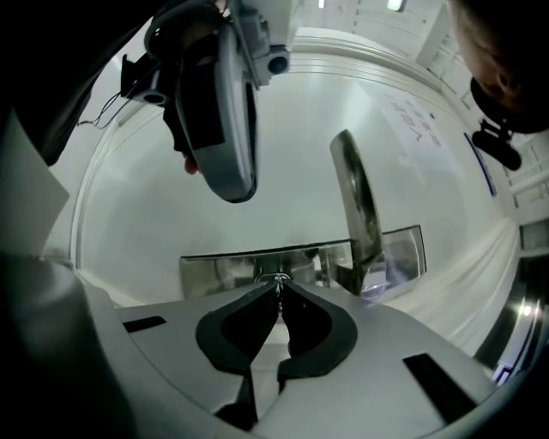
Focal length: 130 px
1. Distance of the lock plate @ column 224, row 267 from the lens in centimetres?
14.6 cm
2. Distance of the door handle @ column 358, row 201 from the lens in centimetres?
7.8 cm
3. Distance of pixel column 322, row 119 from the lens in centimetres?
18.6 cm
